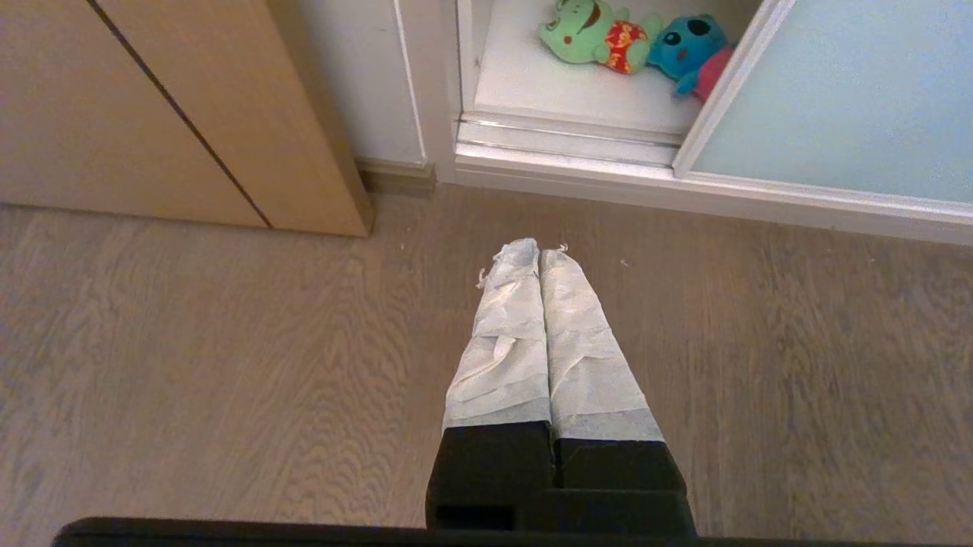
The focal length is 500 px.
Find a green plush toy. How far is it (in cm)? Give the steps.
Location: (593, 33)
Endpoints: (547, 24), (650, 44)
Span in the image = √((650 - 547)² + (44 - 24)²) = 105 px
Actual span ≈ 17.7 cm
Depth = focal length · actual span / span in the image = 500 · 17.7 / 105 = 84.3 cm
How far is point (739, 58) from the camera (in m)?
0.58
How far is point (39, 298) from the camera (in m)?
0.79
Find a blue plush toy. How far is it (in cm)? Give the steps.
Location: (690, 40)
Endpoints: (662, 31), (704, 63)
Span in the image = √((704 - 662)² + (63 - 31)²) = 53 px
Actual span ≈ 9.2 cm
Depth = focal length · actual span / span in the image = 500 · 9.2 / 53 = 86.8 cm
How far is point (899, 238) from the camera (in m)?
0.85
